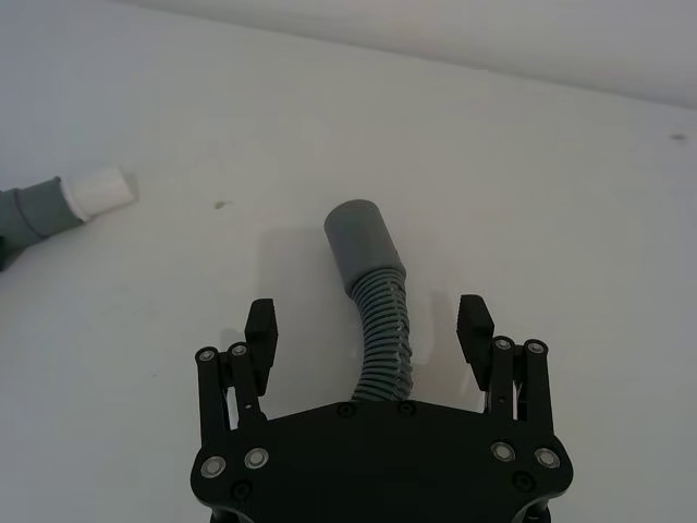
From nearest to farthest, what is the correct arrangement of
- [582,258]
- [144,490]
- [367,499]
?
[367,499], [144,490], [582,258]

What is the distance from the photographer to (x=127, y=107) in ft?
0.886

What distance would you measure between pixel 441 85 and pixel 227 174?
0.148m

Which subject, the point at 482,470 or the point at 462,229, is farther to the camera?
the point at 462,229

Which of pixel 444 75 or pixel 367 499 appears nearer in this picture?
pixel 367 499

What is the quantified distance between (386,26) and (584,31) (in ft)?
0.405

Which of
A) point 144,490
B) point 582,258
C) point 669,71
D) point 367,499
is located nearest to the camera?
point 367,499

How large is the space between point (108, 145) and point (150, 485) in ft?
0.636

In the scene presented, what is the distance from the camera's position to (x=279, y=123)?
10.54 inches

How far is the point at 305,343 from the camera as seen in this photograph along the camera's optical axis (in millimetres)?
190

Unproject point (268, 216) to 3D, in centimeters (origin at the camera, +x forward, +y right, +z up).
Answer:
(22.9, -4.4, 2.4)

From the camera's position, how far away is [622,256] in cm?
20.6

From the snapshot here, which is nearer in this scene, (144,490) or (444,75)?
(144,490)

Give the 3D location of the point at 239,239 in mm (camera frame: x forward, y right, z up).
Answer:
(221, -58, 11)

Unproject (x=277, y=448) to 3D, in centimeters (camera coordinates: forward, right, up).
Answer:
(10.6, -1.8, -4.7)

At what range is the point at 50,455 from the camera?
0.165 metres

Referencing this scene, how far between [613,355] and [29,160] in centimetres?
32.1

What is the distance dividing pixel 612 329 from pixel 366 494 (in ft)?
0.483

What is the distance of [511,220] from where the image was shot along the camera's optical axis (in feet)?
0.707

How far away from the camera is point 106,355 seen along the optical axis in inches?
7.35

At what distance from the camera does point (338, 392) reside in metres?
0.178

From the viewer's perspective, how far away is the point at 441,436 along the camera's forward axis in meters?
0.107

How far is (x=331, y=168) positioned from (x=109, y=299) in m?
0.133
